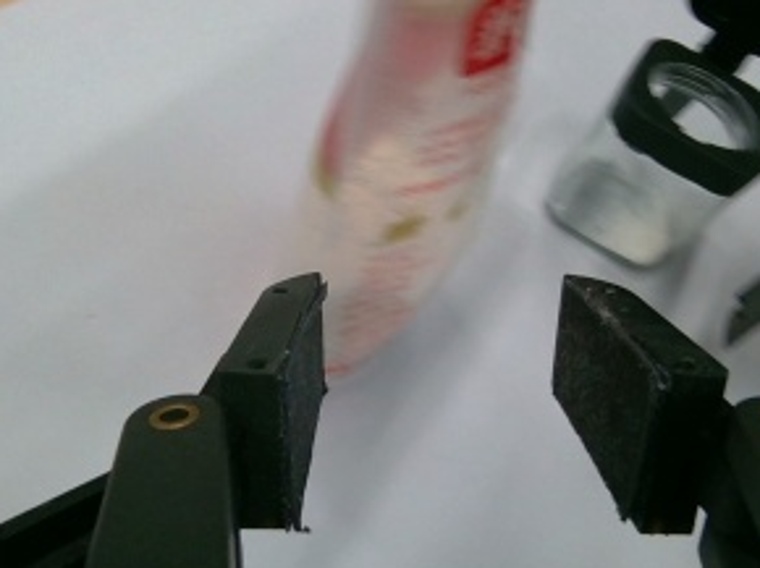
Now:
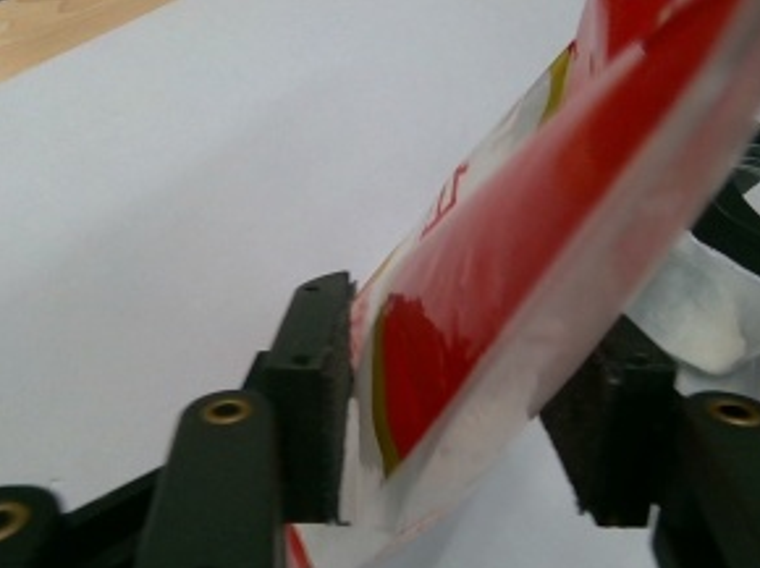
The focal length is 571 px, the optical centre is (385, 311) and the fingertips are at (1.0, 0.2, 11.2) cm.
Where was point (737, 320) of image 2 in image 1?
[665, 222]
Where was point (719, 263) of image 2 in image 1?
[645, 165]
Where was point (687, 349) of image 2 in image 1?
[621, 245]
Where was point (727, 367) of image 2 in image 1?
[654, 258]
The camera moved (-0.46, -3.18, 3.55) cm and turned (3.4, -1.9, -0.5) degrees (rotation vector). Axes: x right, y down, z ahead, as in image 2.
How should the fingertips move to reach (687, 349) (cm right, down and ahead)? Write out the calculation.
Same point in image 1: (621, 245)
Lens distortion: small
Without the rotation = (621, 245) rotated by (-3.4, 1.9, 0.5) degrees = (643, 281)
Parallax in y = 281 - 349 = -68 px
Pixels from centre = 281 - 311 = -30 px
Depth = (focal length * move down - pixels from centre * move ahead) / parallax = (571 * (-3.18) - (-30) * 3.55) / (-68) = (-1815.78 - (-106.5)) / (-68) = -1709.28 / (-68) = 25.1 cm
Right of the camera = (x - centre x) * depth / focal length = (687 - 385) * 25.1 / 571 = 13.3 cm
Down from the camera = (y - centre y) * depth / focal length = (349 - 311) * 25.1 / 571 = 1.7 cm
From the fingertips = (right, down, depth) - fingertips = (13.3, 1.7, 25.1) - (1.0, 0.2, 11.2) = (12.3, 1.5, 13.9) cm
If I closed now, would that point be between the fingertips? no
